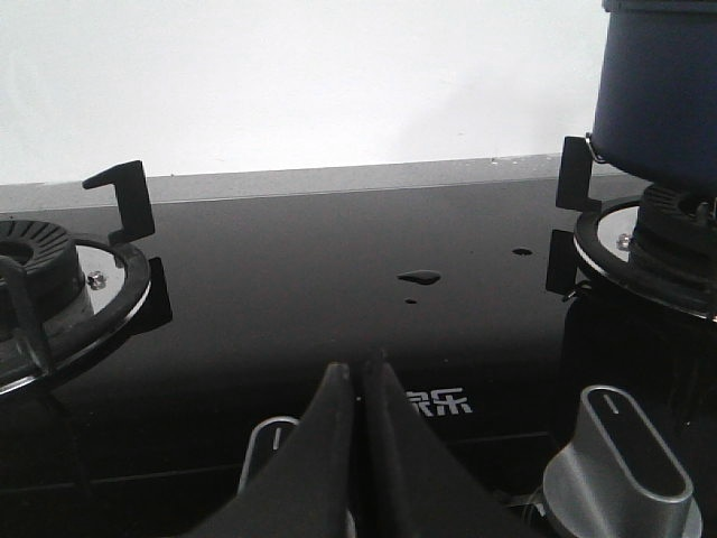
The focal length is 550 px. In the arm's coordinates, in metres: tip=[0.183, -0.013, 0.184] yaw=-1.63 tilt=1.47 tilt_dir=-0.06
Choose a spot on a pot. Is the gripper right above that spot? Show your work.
Pot: at (660, 91)
Going straight down, the gripper lands: below the image
Offset right in the image: about 0.145 m
Offset up in the image: about 0.180 m
Image right, in the arm's axes = (cos(yaw), sin(yaw)) = (cos(-1.63), sin(-1.63)) = (-0.059, -0.998)
Image up, in the arm's axes = (-sin(yaw), cos(yaw)) = (0.998, -0.059)
Move = offset right * image right + offset up * image up = 0.145 * (-0.059, -0.998) + 0.180 * (0.998, -0.059) = (0.171, -0.155) m
Goal = tip + move = (0.183, -0.013) + (0.171, -0.155) = (0.354, -0.168) m
Distance to move = sqrt(0.171^2 + (-0.155)^2) = 0.231 m
Lined up (within 0.02 m)? 0.231 >= 0.02, so no
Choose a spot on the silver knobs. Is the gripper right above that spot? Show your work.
Silver knobs: at (616, 465)
Going straight down, the gripper lands: below the image
Offset right in the image: about 0.067 m
Offset up in the image: about 0.015 m
Image right, in the arm's axes = (cos(yaw), sin(yaw)) = (cos(-1.63), sin(-1.63)) = (-0.059, -0.998)
Image up, in the arm's axes = (-sin(yaw), cos(yaw)) = (0.998, -0.059)
Move = offset right * image right + offset up * image up = 0.067 * (-0.059, -0.998) + 0.015 * (0.998, -0.059) = (0.011, -0.068) m
Goal = tip + move = (0.183, -0.013) + (0.011, -0.068) = (0.194, -0.081) m
Distance to move = sqrt(0.011^2 + (-0.068)^2) = 0.069 m
Lined up (within 0.02 m)? 0.069 >= 0.02, so no
